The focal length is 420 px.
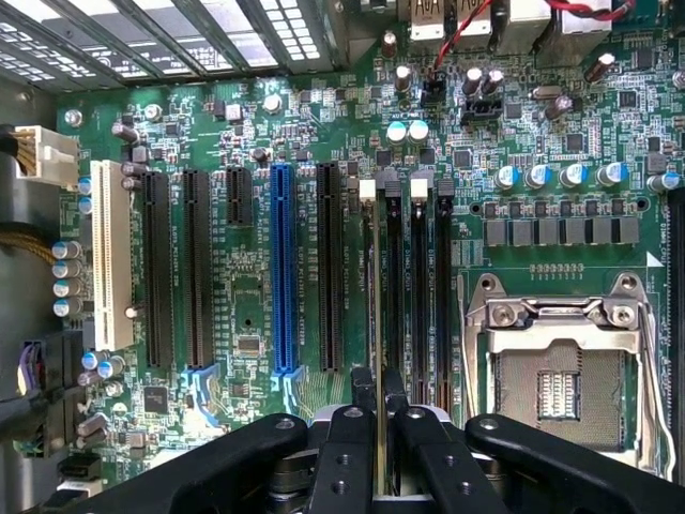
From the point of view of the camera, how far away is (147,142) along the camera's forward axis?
0.198m

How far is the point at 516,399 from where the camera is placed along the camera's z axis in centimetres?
17.6

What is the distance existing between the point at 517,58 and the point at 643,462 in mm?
175

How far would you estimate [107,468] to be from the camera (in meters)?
0.205

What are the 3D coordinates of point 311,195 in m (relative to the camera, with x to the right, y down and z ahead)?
(-0.013, -0.030, 0.190)

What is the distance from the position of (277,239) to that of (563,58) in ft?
0.452

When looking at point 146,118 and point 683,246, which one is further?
point 146,118

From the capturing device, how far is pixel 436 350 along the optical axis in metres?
0.180

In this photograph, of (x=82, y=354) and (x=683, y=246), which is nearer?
(x=683, y=246)

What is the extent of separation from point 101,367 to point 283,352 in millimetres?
89

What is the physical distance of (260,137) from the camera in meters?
0.192

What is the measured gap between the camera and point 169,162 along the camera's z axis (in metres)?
0.198

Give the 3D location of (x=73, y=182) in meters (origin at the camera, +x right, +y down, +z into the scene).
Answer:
(-0.129, -0.038, 0.201)

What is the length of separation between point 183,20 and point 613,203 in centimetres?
18.1

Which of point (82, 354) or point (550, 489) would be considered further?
point (82, 354)

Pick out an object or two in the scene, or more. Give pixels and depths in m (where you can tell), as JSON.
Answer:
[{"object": "CPU socket", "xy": [557, 376], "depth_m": 0.174}, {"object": "ram", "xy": [375, 283]}]

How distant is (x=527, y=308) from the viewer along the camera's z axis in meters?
0.174

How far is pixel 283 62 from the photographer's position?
0.179 meters
